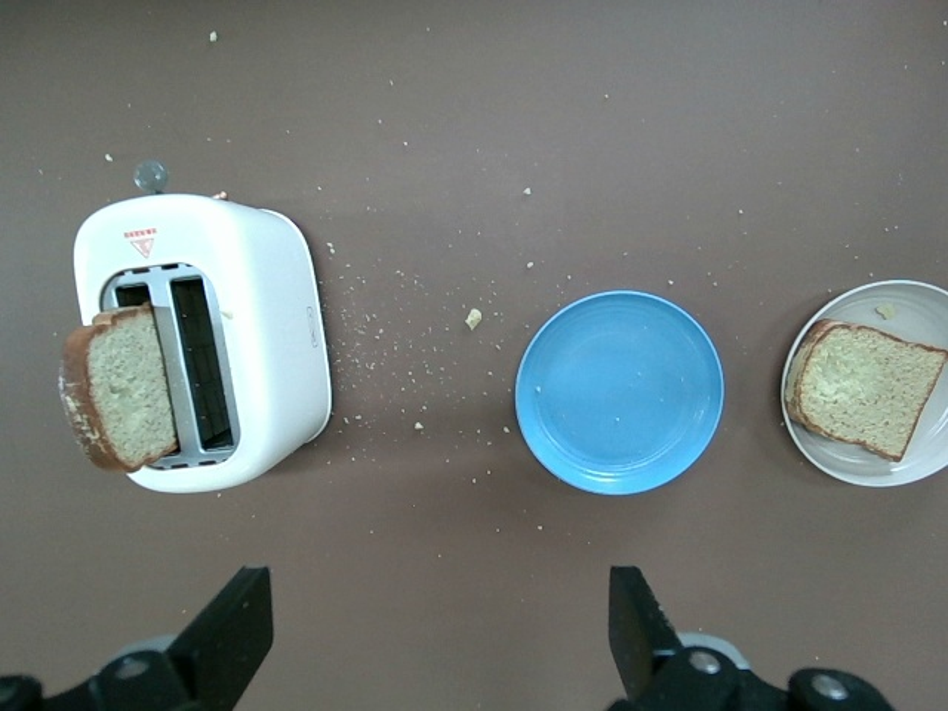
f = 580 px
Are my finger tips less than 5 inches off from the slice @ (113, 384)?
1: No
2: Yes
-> 1: No
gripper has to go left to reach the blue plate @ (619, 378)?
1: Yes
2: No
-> 2: No
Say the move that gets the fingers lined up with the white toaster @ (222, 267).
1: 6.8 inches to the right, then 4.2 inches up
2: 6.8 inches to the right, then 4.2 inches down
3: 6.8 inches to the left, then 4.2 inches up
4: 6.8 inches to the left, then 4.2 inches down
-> 3: 6.8 inches to the left, then 4.2 inches up
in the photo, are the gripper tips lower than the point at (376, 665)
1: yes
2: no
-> 2: no
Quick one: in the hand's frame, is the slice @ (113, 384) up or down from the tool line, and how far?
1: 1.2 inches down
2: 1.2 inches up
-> 2: 1.2 inches up
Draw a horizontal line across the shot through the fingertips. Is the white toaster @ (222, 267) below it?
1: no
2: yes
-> 1: no
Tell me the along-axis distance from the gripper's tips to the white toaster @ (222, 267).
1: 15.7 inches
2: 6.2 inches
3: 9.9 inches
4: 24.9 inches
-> 3: 9.9 inches
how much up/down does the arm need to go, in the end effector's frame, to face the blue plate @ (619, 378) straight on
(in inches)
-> 0.4 inches up
